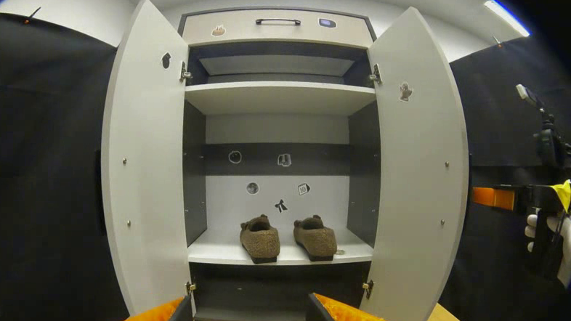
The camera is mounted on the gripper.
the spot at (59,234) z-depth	51 centimetres
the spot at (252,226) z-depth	56 centimetres
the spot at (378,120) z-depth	54 centimetres
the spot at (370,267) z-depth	48 centimetres
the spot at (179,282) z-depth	39 centimetres
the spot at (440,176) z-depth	29 centimetres
